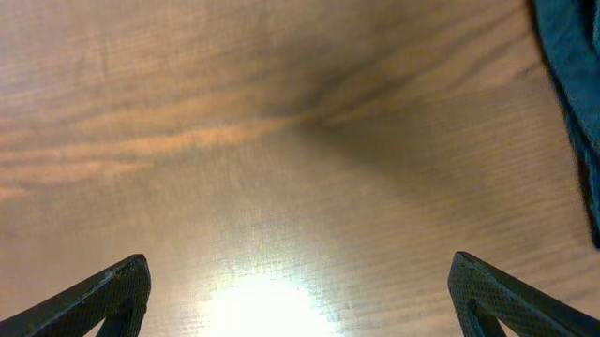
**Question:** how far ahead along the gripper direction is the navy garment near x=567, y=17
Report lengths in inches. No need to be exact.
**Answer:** About 6 in.

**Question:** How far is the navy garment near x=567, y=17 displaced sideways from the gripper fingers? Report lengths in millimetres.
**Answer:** Right 187 mm.

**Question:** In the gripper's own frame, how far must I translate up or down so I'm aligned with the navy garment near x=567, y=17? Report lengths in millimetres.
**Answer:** Up 79 mm.

